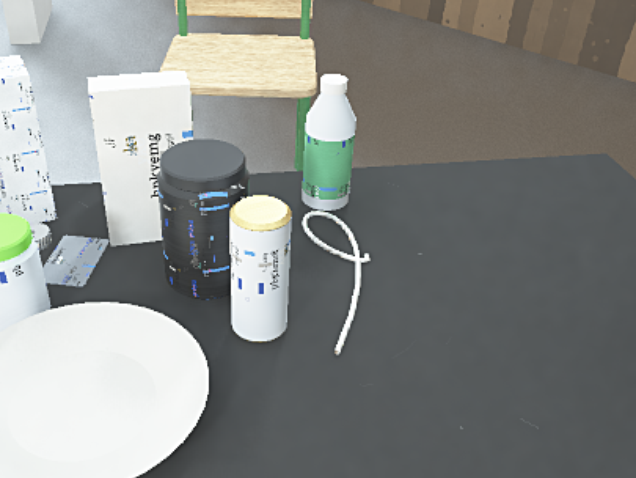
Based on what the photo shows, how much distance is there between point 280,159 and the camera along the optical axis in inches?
97.83

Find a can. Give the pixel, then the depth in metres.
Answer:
[259, 268], 0.593 metres

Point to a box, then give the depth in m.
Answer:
(137, 145), 0.699 m

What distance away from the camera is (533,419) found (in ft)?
1.950

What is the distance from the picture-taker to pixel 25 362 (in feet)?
1.954

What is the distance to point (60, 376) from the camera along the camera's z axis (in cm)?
59.0

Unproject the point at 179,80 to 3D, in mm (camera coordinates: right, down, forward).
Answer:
(-138, -157, 684)

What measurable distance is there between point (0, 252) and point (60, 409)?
145 millimetres

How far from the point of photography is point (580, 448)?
0.572 m

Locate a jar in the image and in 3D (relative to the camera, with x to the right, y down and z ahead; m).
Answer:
(200,214), at (-0.108, -0.022, 0.629)

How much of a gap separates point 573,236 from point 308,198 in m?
0.312

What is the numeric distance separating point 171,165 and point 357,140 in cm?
205.0

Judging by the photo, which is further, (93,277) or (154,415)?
(93,277)

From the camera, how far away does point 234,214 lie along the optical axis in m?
0.582

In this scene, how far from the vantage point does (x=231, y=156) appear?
2.132 feet

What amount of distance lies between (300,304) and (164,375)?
0.164 meters

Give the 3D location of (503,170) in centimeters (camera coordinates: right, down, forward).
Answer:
(24.7, -9.2, 95.1)

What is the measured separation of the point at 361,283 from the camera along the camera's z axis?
28.77 inches
